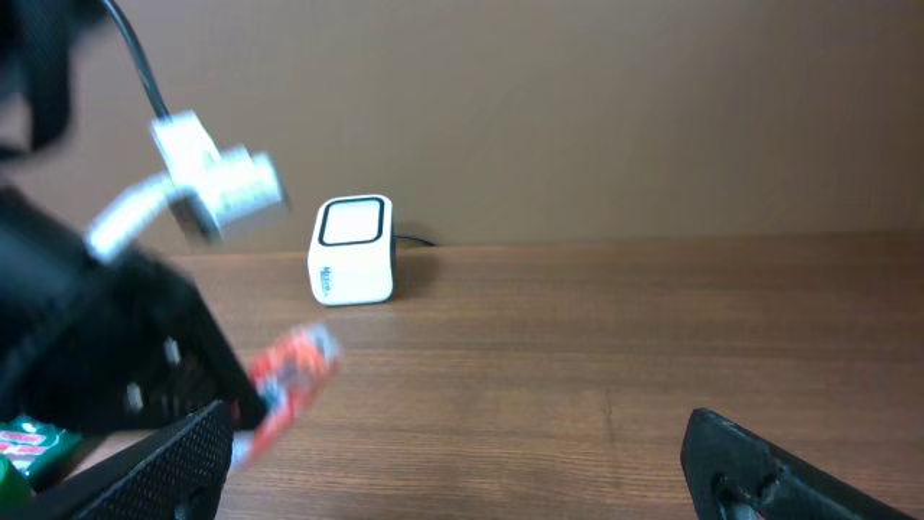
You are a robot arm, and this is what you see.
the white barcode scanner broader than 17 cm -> No.
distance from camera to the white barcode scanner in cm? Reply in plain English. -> Maybe 50.4 cm.
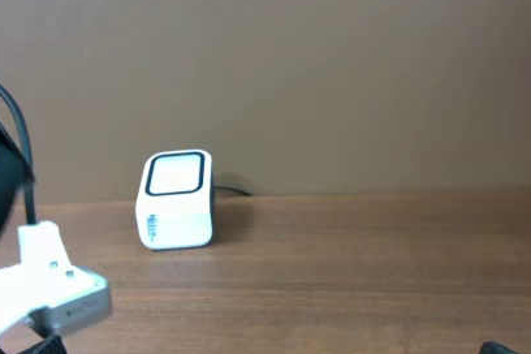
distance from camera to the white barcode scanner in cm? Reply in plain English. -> Maybe 50.2 cm.
